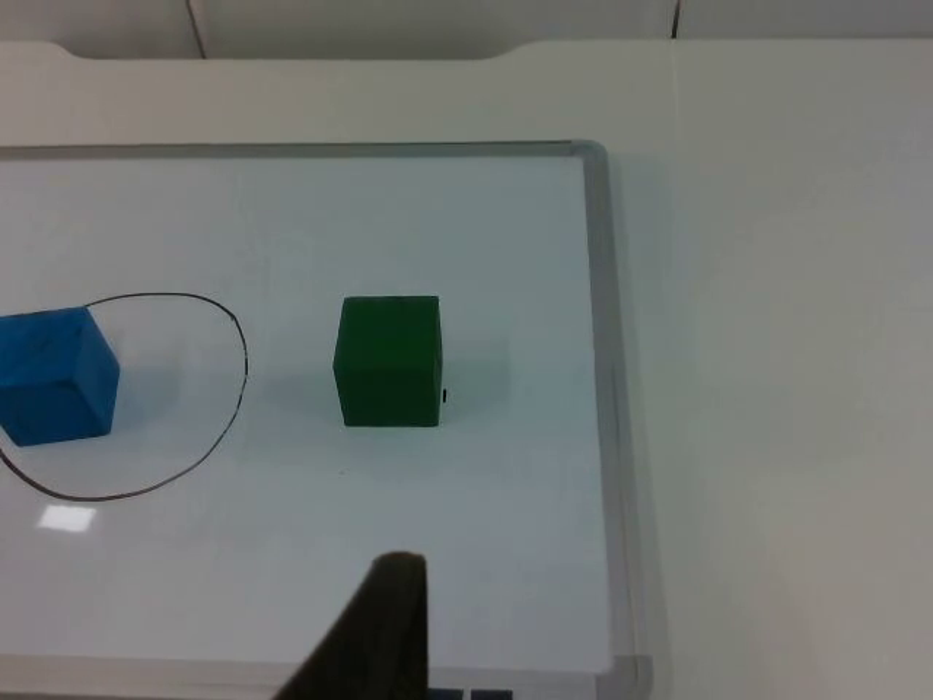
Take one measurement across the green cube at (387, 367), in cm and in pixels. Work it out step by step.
Physical span ~ 6.7 cm
Endpoints: (387, 296), (387, 426)
Span in the image = 426 - 296 = 130 px
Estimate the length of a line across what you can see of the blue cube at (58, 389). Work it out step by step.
Physical span ~ 6.7 cm
Endpoints: (49, 310), (65, 440)
Span in the image = sqrt((65 - 49)**2 + (440 - 310)**2) = 131 px
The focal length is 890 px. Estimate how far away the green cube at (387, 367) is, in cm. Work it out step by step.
Distance from the camera = focal length * physical span / span in the image = 890 * 6.7 / 130 = 45.9 cm
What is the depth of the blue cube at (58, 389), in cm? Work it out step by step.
Distance from the camera = focal length * physical span / span in the image = 890 * 6.7 / 131 = 45.5 cm
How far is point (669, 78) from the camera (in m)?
0.658
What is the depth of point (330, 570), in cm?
41.0
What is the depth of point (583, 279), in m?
0.524
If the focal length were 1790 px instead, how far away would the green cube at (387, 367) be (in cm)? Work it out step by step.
Distance from the camera = focal length * physical span / span in the image = 1790 * 6.7 / 130 = 92.3 cm
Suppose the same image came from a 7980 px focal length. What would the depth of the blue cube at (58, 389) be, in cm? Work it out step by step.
Distance from the camera = focal length * physical span / span in the image = 7980 * 6.7 / 131 = 408.1 cm
